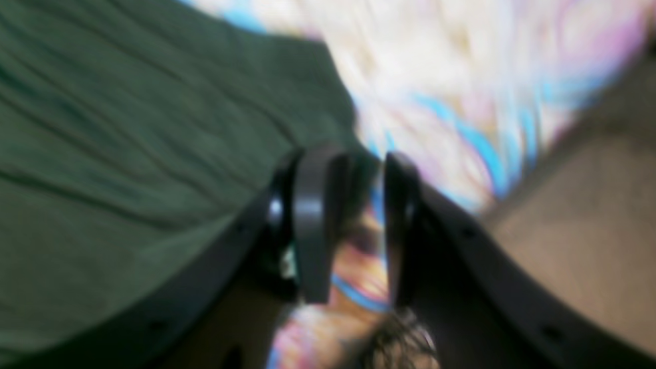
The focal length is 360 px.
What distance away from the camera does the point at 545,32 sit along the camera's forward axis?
0.117 metres

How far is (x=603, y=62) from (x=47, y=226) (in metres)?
0.276

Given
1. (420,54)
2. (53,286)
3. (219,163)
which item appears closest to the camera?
(420,54)

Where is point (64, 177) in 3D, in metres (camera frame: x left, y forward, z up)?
(0.142, 0.205, 0.004)

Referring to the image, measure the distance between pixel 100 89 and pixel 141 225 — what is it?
0.228 ft

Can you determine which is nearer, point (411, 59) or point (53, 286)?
point (411, 59)

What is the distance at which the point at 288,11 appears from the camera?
0.481 ft

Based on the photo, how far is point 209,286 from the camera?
6.6 cm

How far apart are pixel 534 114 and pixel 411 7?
57 mm

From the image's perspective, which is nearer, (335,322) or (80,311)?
(335,322)

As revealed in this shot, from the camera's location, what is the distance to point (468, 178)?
13.1 centimetres

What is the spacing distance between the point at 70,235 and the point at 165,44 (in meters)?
0.123

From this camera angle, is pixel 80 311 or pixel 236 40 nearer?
pixel 236 40

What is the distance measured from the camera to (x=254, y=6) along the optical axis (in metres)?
0.151

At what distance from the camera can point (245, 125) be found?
0.542ft

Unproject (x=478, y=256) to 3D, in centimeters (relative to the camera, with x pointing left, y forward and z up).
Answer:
(-3.0, 7.0, -1.4)

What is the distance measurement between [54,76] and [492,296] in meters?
0.226

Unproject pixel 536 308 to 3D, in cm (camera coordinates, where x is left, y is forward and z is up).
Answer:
(-3.4, 5.7, -2.0)

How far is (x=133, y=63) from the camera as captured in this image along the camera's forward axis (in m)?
0.178

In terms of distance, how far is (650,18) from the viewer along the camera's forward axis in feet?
0.346

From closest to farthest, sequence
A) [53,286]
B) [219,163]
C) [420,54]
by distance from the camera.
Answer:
[420,54], [219,163], [53,286]

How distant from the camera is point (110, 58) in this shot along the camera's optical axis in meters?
0.181

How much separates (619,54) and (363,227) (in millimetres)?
104
